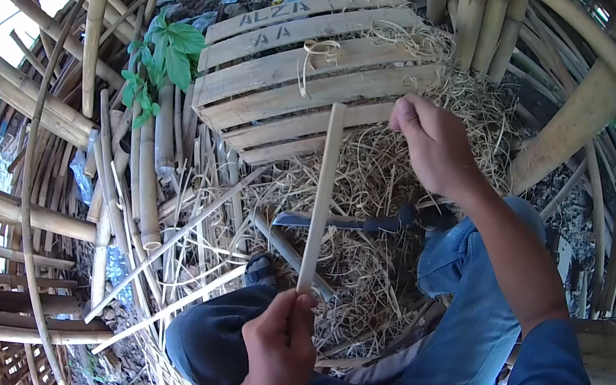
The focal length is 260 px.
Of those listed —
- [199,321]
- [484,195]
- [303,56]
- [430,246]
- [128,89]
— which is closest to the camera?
[484,195]

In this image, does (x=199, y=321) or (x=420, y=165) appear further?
(x=199, y=321)

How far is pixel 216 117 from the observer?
1.905 feet

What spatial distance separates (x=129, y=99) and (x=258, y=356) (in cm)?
123.2

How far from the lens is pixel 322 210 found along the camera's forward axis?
236mm

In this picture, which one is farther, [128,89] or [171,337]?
[128,89]

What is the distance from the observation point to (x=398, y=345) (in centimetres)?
46.5

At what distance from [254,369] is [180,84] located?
1.10m

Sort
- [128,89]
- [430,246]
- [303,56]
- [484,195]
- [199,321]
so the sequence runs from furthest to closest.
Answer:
[128,89], [430,246], [303,56], [199,321], [484,195]

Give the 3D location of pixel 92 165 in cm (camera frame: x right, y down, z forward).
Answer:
(-104.2, -14.9, 91.5)

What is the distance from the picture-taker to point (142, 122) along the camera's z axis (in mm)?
912

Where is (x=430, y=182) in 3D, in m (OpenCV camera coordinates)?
(0.117, -0.010, 0.226)

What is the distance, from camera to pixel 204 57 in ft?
1.91

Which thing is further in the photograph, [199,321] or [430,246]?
[430,246]

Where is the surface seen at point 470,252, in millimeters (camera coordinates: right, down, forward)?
(249, 87, 325)

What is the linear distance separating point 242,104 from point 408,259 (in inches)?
23.96

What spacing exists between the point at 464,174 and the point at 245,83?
475 millimetres

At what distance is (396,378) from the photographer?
0.40 metres

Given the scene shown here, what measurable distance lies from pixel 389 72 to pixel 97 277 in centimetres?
139.8

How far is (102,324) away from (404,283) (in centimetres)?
137.9

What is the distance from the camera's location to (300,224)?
737mm

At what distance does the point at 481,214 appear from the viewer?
8.50 inches

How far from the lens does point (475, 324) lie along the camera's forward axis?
28.2cm
